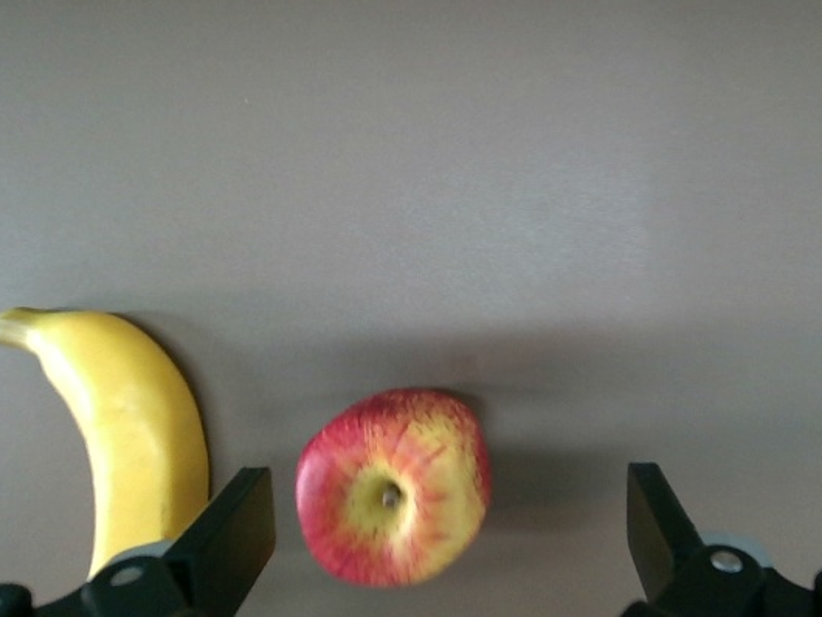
Figure out whether the banana seen at (129, 433) lies left or right of the hand.
=> left
How far is the apple seen at (396, 487) from the end effector fingertips?
=> 6.3 centimeters
After going 10 centimeters forward, am I still short of the banana seen at (129, 433)? Yes or no?
=> no
